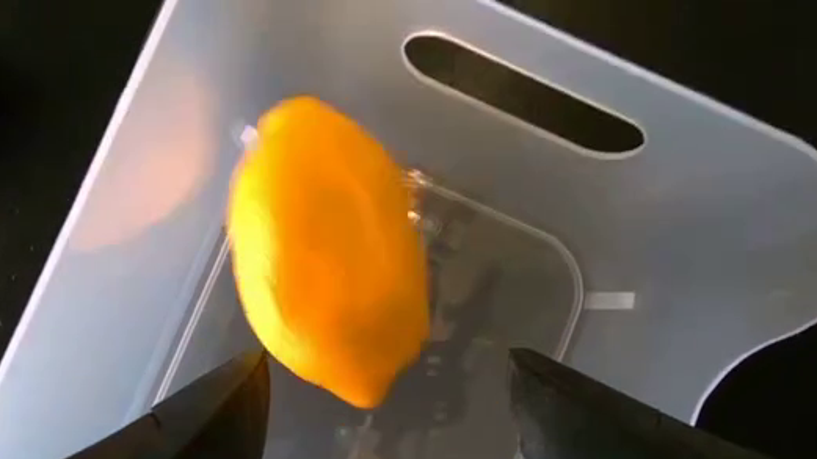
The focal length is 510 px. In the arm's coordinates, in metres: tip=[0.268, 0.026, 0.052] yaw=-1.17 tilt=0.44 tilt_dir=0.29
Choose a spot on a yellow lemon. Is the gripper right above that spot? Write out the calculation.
Yellow lemon: pixel (322, 267)
Where the gripper would land: (386, 369)
Offset right in the image ≈ -0.016 m
Offset up in the image ≈ 0.024 m
Image right, in the arm's axes = (cos(yaw), sin(yaw)) = (cos(-1.17), sin(-1.17)) = (0.390, -0.921)
Image up, in the arm's axes = (-sin(yaw), cos(yaw)) = (0.921, 0.390)
Move = offset right × image right + offset up × image up = -0.016 × (0.390, -0.921) + 0.024 × (0.921, 0.390) = (0.016, 0.024) m
Goal = tip + move = (0.268, 0.026) + (0.016, 0.024) = (0.284, 0.050) m
Distance to move = √(0.016² + 0.024²) = 0.029 m
Lined up (within 0.02 m)? 0.029 ≥ 0.02, so no
